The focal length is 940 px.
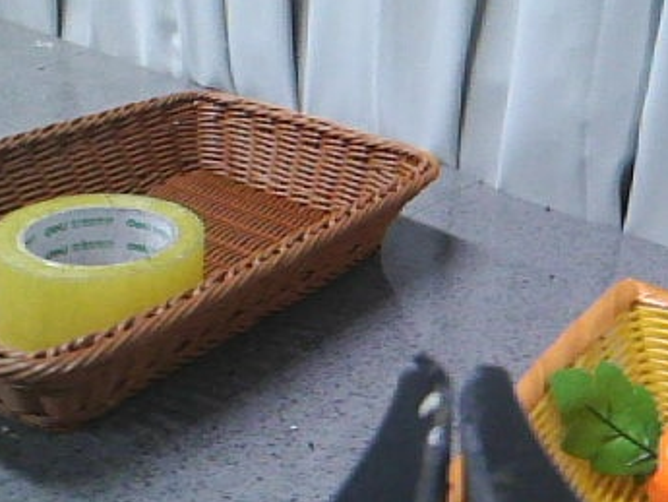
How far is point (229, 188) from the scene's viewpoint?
72.0cm

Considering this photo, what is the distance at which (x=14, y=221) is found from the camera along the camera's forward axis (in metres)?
0.538

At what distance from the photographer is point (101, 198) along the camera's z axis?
574mm

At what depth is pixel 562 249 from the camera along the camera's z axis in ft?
2.242

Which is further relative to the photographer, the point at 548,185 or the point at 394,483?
the point at 548,185

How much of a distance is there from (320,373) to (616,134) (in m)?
0.307

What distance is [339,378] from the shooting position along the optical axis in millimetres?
529

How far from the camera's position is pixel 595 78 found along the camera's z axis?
0.674 metres

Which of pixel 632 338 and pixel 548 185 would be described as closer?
pixel 632 338

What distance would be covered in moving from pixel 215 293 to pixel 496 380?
0.380 meters

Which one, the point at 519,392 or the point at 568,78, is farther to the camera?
the point at 568,78

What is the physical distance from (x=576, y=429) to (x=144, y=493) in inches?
7.59

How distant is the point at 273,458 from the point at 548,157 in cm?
36.7

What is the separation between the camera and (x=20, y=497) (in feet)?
1.448

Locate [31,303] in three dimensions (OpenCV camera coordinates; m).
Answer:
(-0.145, 0.024, 0.489)

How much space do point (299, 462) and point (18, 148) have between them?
30.4 cm

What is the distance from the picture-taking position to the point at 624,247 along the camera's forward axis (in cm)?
69.2

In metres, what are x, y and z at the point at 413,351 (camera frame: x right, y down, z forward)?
(0.046, 0.058, 0.556)

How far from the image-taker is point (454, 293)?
61.9cm

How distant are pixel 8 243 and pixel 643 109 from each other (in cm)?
42.9

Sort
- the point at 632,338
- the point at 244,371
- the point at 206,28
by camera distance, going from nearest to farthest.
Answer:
the point at 632,338
the point at 244,371
the point at 206,28

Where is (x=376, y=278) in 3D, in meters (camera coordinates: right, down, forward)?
(0.028, 0.018, 0.632)

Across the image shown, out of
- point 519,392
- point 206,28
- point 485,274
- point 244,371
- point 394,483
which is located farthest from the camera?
point 206,28
